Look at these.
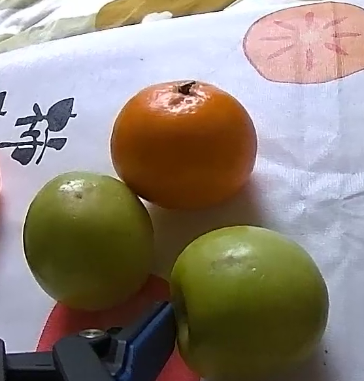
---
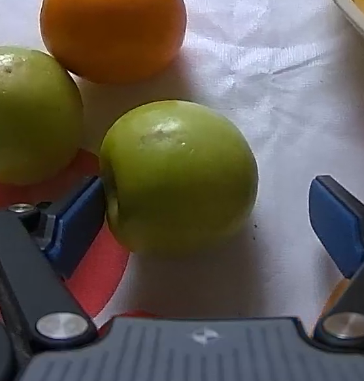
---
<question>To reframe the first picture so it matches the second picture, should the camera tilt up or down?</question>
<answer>down</answer>
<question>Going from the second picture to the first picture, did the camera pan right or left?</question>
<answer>left</answer>
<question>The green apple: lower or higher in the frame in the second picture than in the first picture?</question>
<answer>higher</answer>
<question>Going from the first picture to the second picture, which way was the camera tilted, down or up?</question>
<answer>down</answer>
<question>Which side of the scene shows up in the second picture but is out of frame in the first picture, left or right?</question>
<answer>right</answer>
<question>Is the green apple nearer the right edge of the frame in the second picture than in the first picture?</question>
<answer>no</answer>
